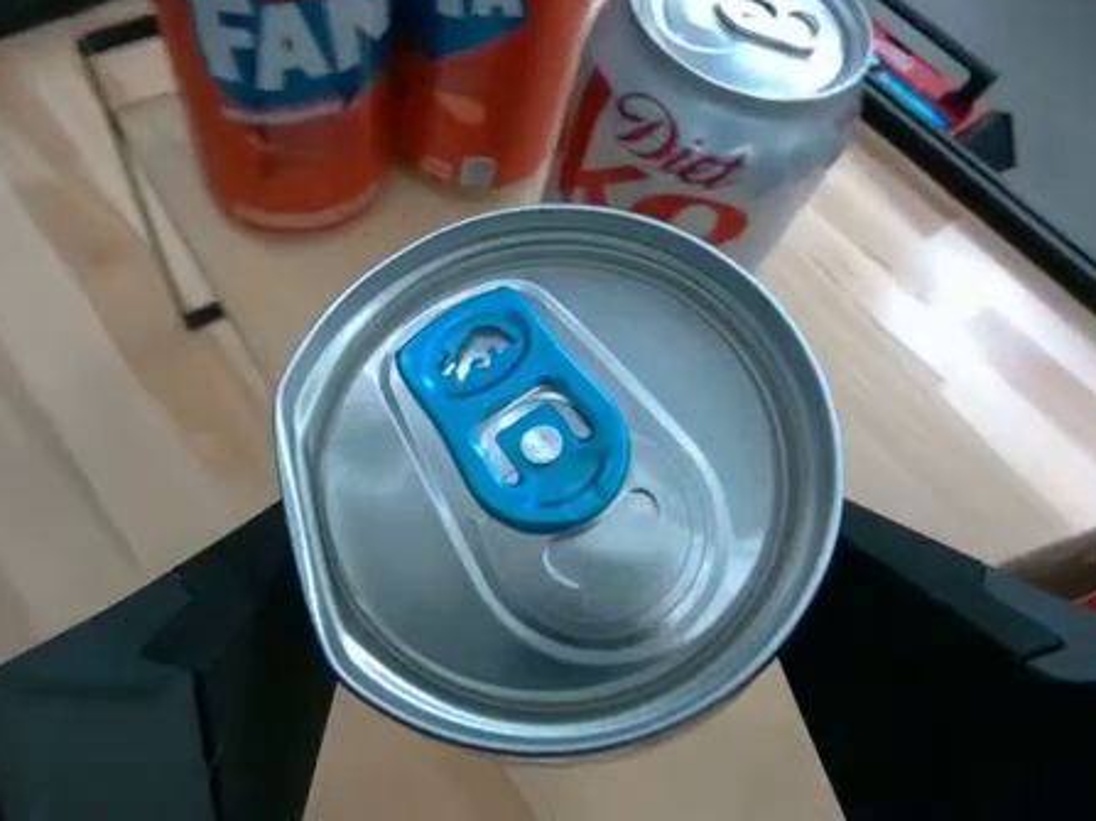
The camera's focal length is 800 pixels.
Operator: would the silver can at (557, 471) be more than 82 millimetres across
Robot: No
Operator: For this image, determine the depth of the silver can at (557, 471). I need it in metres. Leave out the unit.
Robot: 0.084
